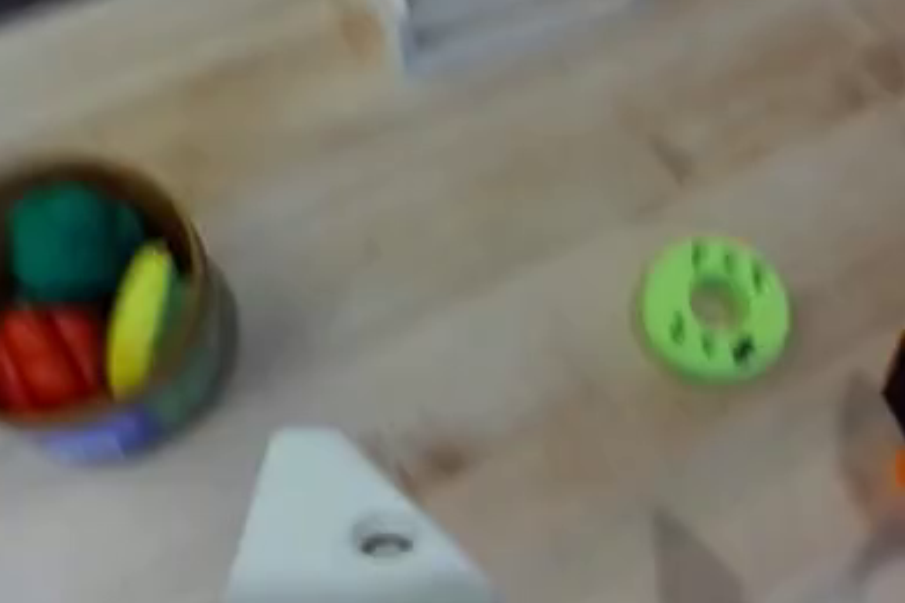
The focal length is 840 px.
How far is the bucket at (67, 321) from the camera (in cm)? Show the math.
Real size ~ 13.9 cm
Edge pixels: (15, 430), (139, 175)
Size in the image = sqrt((139 - 15)**2 + (430 - 175)**2) = 284 px
Distance from the camera = focal length * real size / size in the image = 840 * 13.9 / 284 = 41.1 cm
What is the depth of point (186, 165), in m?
0.547
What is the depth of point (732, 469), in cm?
49.4
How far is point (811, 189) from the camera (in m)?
0.569
